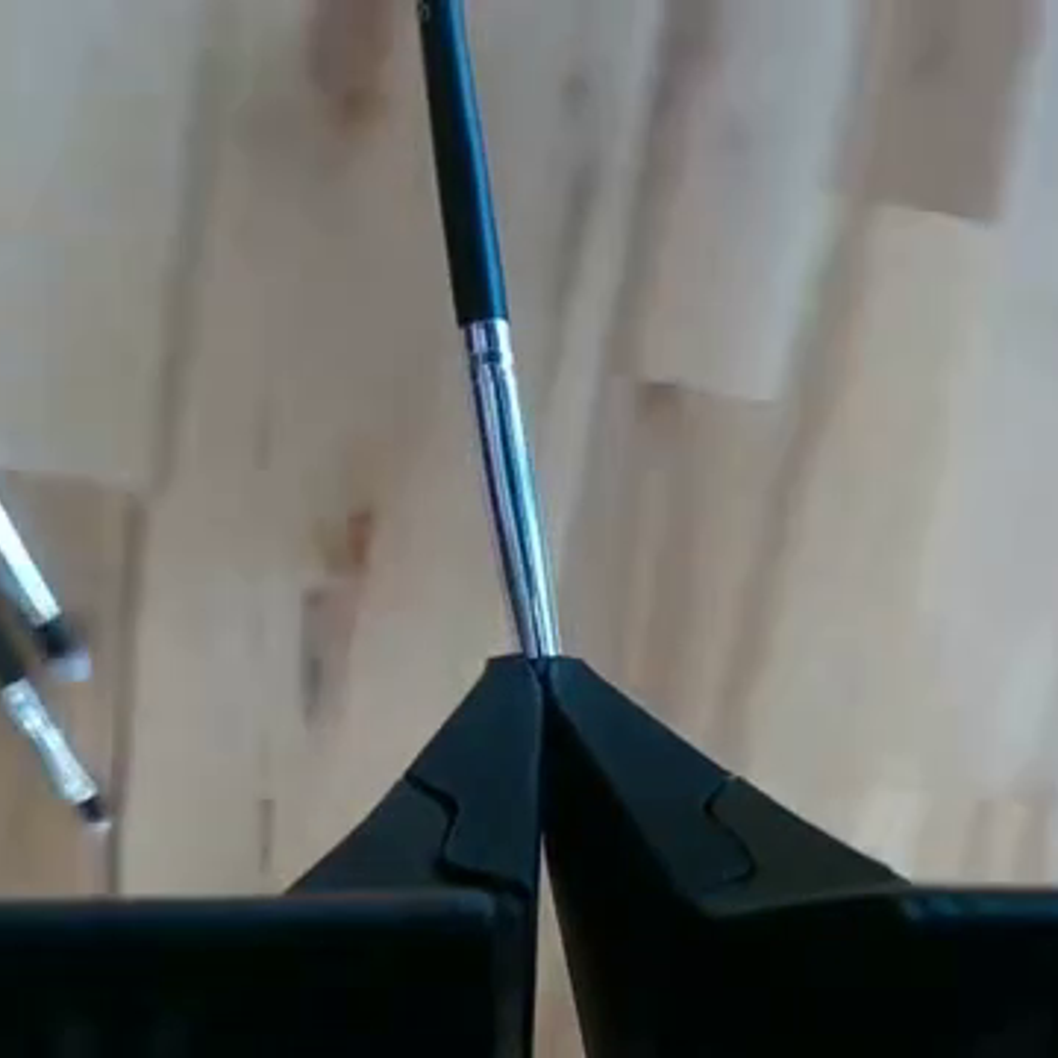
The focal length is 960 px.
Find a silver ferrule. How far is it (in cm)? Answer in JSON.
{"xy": [24, 706], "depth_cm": 20.6}
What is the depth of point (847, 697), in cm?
23.3
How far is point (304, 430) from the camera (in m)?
0.208
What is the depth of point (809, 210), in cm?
21.6
